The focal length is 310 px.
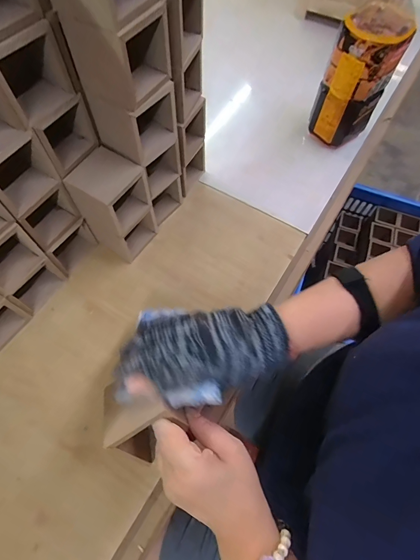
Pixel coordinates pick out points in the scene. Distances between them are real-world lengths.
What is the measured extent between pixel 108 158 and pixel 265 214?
0.226 meters

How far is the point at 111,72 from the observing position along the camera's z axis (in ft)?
0.848

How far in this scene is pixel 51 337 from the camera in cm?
37.6

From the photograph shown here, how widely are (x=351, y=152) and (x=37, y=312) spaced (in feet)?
1.717

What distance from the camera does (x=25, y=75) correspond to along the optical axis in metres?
0.303

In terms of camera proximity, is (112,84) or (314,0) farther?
(314,0)

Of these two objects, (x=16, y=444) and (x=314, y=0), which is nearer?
(x=16, y=444)

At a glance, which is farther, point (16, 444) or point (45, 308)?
point (45, 308)

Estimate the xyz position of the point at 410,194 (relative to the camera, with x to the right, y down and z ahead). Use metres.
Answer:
(0.853, -0.366, 1.337)

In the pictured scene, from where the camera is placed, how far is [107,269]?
41.5 cm

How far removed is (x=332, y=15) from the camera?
0.637m

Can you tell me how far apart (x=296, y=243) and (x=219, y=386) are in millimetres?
242

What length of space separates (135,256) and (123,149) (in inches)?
5.56

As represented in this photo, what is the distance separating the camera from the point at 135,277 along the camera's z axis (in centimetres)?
41.4

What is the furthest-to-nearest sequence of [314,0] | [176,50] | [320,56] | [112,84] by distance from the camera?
[314,0] → [320,56] → [176,50] → [112,84]

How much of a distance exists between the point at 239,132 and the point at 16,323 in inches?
17.49

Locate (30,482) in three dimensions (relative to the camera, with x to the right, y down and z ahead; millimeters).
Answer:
(-176, 197, 308)

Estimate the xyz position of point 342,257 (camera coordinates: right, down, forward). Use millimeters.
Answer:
(375, -66, 892)

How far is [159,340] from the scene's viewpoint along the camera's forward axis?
28.8cm

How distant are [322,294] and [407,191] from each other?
1.301 meters

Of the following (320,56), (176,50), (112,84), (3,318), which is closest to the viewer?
(112,84)

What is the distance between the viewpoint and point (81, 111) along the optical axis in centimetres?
31.3

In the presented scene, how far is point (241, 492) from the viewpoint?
9.38 inches
